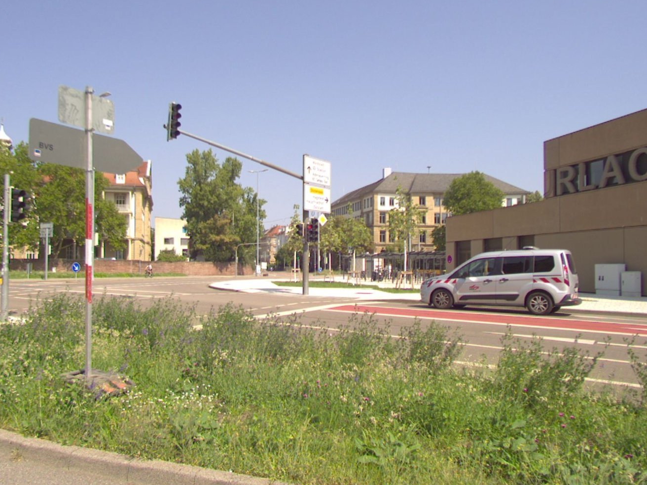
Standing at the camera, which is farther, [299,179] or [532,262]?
[299,179]

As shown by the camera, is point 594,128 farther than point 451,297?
Yes

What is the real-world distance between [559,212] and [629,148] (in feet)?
14.6

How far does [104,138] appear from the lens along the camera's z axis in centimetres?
462

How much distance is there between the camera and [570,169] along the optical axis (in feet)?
81.8

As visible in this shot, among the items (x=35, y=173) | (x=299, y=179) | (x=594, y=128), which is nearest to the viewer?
(x=299, y=179)

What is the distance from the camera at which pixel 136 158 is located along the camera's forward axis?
4865mm

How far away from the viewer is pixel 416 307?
52.1 feet

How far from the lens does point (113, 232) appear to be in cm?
7194

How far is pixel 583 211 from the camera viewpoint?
24.2 m

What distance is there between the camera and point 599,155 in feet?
76.9

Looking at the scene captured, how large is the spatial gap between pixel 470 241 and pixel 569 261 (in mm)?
18674

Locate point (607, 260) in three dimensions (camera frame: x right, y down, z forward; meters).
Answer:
(12.40, 0.79, 22.92)

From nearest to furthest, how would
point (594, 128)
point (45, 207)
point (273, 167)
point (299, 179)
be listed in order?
point (273, 167) → point (299, 179) → point (594, 128) → point (45, 207)

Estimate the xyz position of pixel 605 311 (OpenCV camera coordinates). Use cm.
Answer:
(816, 196, 1518)

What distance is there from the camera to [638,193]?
21595 mm

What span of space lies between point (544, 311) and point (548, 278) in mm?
871

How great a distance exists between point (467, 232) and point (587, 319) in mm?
20272

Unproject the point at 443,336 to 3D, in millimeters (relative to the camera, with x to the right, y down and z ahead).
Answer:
(2320, 1798, 9898)

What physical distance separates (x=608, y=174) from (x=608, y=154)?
0.88 metres

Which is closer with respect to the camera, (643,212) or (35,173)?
(643,212)

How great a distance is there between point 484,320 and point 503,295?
7.92 ft

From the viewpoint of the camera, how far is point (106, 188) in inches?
2835
